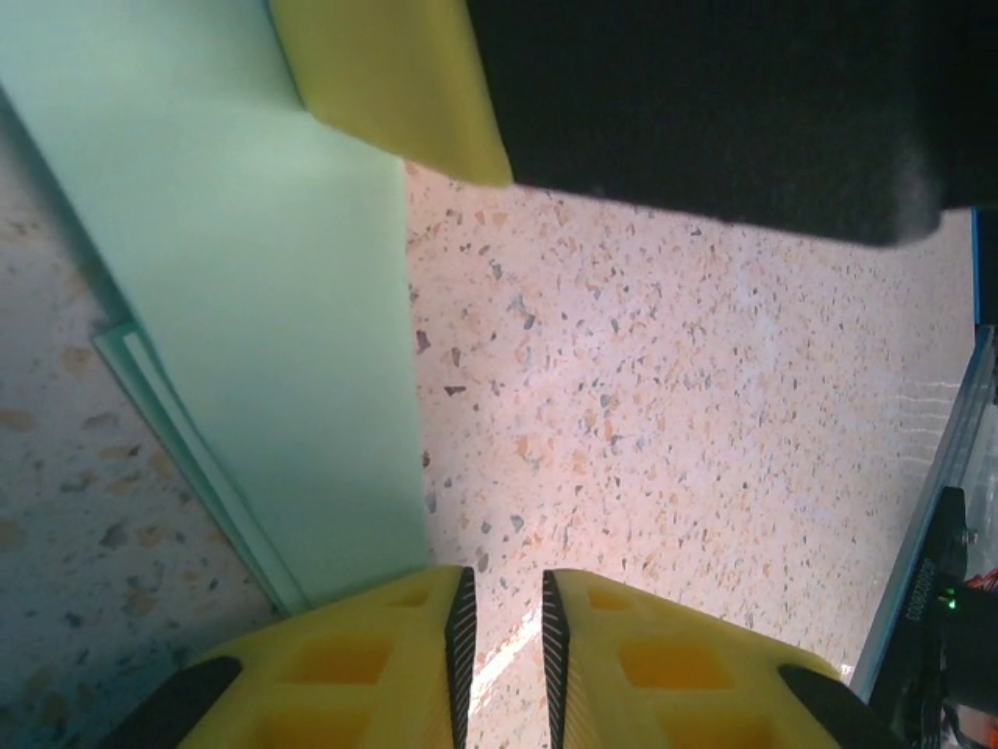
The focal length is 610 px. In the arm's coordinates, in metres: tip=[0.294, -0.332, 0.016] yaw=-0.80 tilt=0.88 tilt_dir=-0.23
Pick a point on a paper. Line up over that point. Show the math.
Paper: pixel (244, 225)
Where the gripper would land: (460, 577)
Error right in the picture: about -0.035 m
Error up in the picture: about 0.053 m
Picture right, in the arm's axes = (cos(yaw), sin(yaw)) = (cos(-0.80), sin(-0.80)) = (0.697, -0.717)
Picture up, in the arm's axes = (-sin(yaw), cos(yaw)) = (0.717, 0.697)
Move = error right * picture right + error up * picture up = -0.035 * (0.697, -0.717) + 0.053 * (0.717, 0.697) = (0.014, 0.062) m
New position = tip + move = (0.294, -0.332) + (0.014, 0.062) = (0.308, -0.270) m
Length of the move = sqrt(0.014^2 + 0.062^2) = 0.064 m
Lined up already (within 0.02 m)? 0.064 >= 0.02, so no
